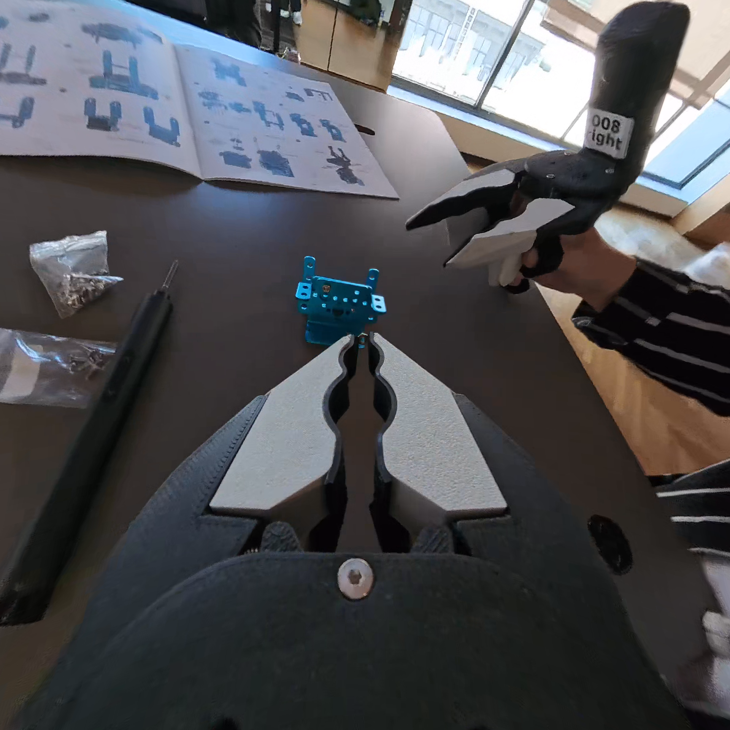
Input: Camera-to-pixel (591, 245) range in cm?
Output: 26.6 centimeters
Input: How far does pixel (591, 245) sit from pixel (387, 9) in cm?
Output: 338.1 centimeters
Input: What's the camera's distance to pixel (407, 674) in cm?
Output: 4.1 centimeters
Input: Do you think pixel (461, 43) or pixel (227, 337) is closer to the camera?
Output: pixel (227, 337)
Input: Tell me which of pixel (235, 192) and pixel (387, 9) sits nearer to the lens.
Output: pixel (235, 192)
Input: Please give distance of pixel (461, 43) from pixel (407, 674). Give it in cm.
Output: 413.3 centimeters
Input: Range to pixel (500, 150) in cm?
Output: 332.0 centimeters
